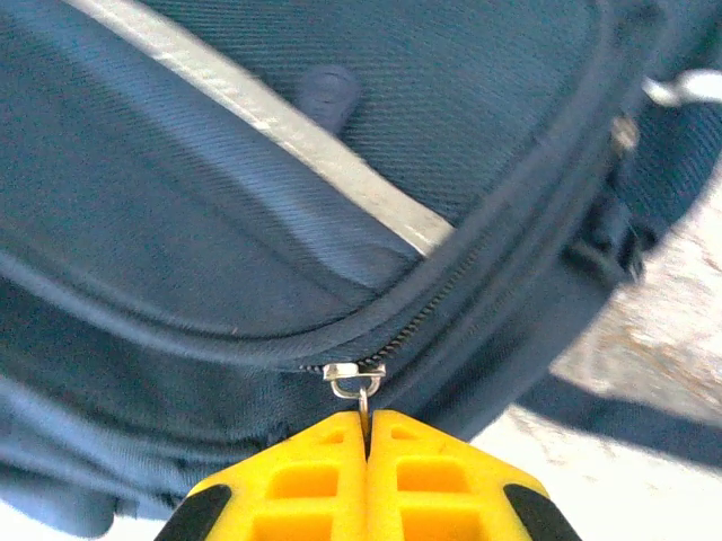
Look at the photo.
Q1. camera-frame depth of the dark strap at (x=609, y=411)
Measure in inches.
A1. 8.9 inches.

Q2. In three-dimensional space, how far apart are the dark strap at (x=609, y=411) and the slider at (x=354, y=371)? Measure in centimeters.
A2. 19.4 centimeters.

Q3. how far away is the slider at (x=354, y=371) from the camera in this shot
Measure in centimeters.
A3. 9.2 centimeters.

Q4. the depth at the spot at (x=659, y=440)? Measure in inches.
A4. 8.9 inches.

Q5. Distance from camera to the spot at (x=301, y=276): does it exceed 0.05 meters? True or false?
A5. True.

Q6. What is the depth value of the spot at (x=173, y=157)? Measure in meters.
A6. 0.099 meters.

